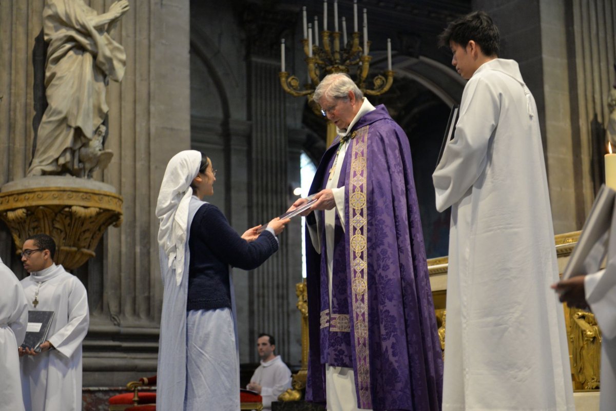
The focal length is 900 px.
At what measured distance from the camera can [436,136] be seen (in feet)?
72.9

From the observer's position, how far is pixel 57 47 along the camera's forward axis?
7145 millimetres

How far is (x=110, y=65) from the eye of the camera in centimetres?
725

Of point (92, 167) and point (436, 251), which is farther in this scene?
point (436, 251)

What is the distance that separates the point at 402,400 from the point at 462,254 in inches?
32.7

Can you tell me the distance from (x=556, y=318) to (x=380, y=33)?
1384cm

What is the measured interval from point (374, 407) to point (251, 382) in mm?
6490

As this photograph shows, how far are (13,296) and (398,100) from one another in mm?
17396

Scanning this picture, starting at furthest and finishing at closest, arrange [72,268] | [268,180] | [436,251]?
[436,251] > [268,180] > [72,268]

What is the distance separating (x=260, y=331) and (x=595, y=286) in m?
12.4

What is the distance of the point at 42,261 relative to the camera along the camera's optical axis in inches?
244

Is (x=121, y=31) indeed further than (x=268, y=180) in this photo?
No

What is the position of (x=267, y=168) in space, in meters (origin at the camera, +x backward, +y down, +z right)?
(-14.89, -0.62, -0.67)

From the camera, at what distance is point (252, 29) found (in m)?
14.9

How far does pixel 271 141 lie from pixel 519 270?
38.2ft

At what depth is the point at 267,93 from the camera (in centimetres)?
1509

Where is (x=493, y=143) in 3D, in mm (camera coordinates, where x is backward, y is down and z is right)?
(-3621, -249, 743)

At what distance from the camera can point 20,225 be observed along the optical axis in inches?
268

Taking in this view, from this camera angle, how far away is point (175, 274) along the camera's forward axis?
438cm

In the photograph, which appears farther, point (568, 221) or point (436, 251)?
point (436, 251)

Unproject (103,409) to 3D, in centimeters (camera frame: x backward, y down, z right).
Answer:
(-714, 162, -162)

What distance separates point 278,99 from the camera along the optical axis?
49.4ft

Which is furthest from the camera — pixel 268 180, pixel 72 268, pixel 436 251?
pixel 436 251
